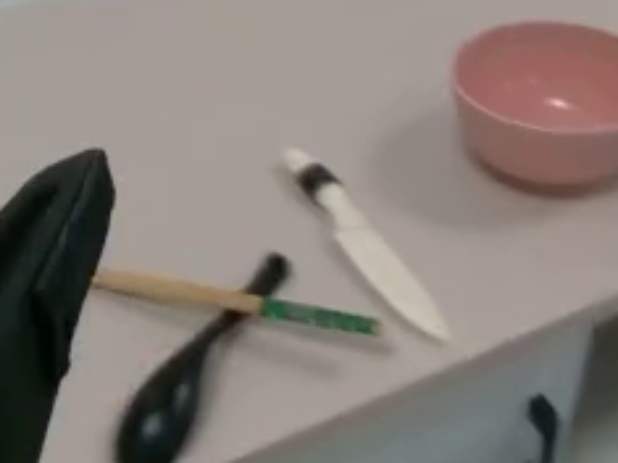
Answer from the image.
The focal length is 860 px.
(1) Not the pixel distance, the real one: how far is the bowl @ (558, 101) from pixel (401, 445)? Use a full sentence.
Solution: The Euclidean distance from the bowl @ (558, 101) to pixel (401, 445) measures 29.0 centimeters.
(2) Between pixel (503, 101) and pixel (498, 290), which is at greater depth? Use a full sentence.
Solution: Comparing pixel (503, 101) with pixel (498, 290), the object at greater depth is pixel (503, 101).
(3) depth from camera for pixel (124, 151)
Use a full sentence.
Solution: The scene depth at pixel (124, 151) is 65.8 centimeters.
